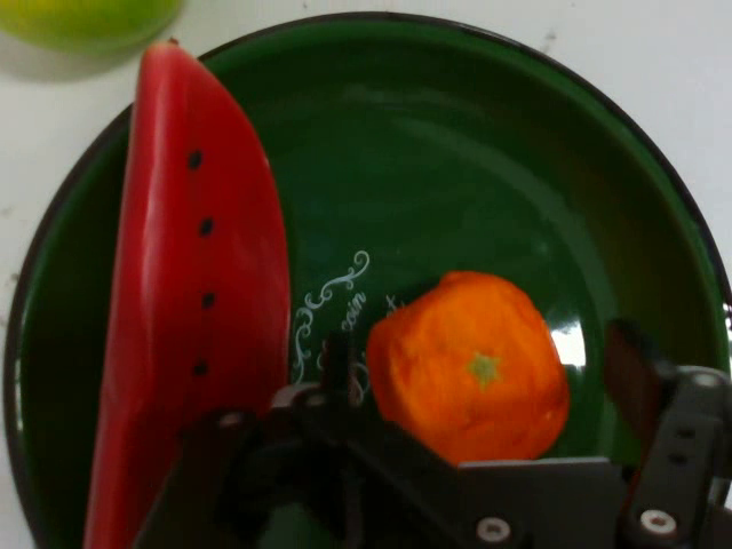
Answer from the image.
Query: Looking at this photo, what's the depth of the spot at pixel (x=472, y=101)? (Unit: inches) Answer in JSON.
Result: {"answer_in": 9}
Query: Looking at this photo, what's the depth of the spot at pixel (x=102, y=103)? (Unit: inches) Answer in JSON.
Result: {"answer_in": 10}
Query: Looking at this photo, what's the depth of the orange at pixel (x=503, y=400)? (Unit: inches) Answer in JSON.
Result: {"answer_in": 7}
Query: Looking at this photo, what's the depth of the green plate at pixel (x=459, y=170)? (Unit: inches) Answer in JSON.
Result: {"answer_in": 9}
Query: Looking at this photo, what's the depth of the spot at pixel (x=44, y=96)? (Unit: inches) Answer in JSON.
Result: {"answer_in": 10}
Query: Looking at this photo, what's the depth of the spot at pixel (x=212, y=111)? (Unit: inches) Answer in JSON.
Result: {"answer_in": 7}
